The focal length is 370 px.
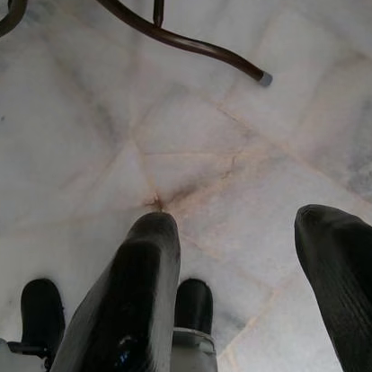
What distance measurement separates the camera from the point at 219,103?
2.334 ft

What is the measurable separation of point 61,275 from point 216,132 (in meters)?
0.393

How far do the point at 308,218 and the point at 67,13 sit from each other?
2.840 ft

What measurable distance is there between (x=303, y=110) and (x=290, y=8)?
0.757ft

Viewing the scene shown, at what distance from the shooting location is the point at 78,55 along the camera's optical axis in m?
0.776

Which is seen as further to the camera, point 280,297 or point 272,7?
point 272,7

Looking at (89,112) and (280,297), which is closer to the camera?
(280,297)

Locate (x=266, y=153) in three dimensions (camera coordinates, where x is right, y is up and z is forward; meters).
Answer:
(0.153, 0.061, 0.683)

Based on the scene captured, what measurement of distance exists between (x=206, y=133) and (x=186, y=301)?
12.26 inches

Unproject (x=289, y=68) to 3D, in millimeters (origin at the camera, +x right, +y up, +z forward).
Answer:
(207, 234, 714)

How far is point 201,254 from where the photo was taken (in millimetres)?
656

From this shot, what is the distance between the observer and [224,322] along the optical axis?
627 millimetres

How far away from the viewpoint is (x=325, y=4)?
2.458 ft

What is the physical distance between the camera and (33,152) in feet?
2.404

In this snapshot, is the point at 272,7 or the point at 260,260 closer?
the point at 260,260

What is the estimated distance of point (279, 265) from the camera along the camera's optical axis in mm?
638

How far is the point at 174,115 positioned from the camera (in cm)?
71.6
